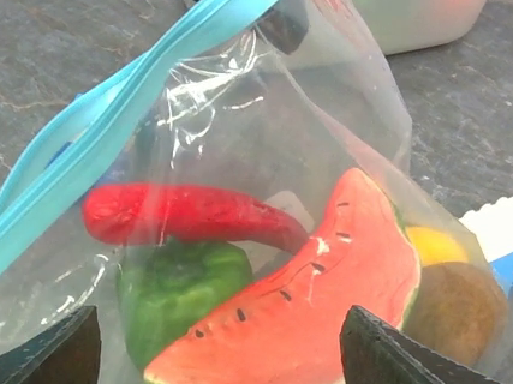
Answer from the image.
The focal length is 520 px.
<question>Quick one: lateral offset from the jaws to the light-blue zipper @ (46, 184)? Roughly is fine.</question>
<answer>Roughly 0.06 m left for the light-blue zipper @ (46, 184).</answer>
<question>In 3D, how far are the fingertips from the green pepper @ (188, 276)? Roughly is fine.</question>
<answer>roughly 0.09 m</answer>
<question>What's the remaining forward stroke to the light-blue zipper @ (46, 184)? Roughly is fine.</question>
<answer>Still 0.04 m.</answer>
